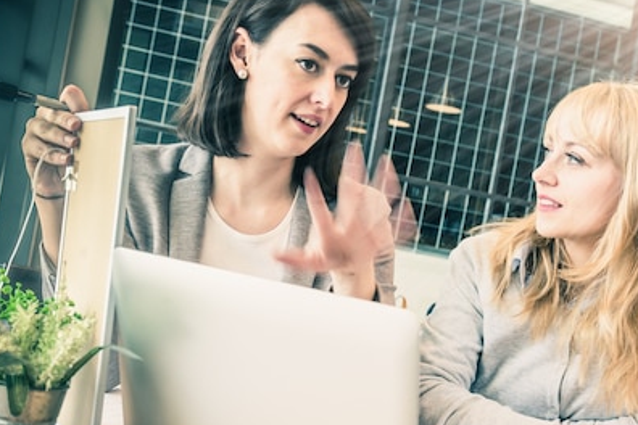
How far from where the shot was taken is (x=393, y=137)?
557 cm

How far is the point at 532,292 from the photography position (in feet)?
5.58

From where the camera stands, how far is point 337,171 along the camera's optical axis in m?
1.90

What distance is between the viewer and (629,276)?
1.66 meters

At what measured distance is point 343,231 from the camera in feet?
5.63

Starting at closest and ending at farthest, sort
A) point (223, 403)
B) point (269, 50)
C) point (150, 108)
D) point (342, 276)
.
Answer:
point (223, 403), point (342, 276), point (269, 50), point (150, 108)

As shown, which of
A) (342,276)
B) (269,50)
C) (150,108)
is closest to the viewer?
(342,276)

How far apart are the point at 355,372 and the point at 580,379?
100 centimetres

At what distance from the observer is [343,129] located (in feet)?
6.34

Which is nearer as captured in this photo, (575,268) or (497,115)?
(575,268)

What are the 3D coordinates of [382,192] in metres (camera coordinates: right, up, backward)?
(0.13, 0.04, -1.89)

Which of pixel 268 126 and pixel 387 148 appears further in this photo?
pixel 387 148

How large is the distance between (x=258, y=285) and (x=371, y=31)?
126 cm

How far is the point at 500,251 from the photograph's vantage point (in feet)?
5.80

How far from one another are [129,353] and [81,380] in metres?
0.08

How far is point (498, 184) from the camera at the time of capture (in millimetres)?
6061

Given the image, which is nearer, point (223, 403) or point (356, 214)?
point (223, 403)

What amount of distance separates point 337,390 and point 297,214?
1093 mm

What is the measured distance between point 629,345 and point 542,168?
1.41 feet

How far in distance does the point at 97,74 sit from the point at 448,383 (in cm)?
342

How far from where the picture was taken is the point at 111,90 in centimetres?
480

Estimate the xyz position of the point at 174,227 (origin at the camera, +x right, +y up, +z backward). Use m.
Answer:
(-0.27, -0.03, -1.73)

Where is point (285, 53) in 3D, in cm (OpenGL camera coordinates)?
(-7, 33, -190)
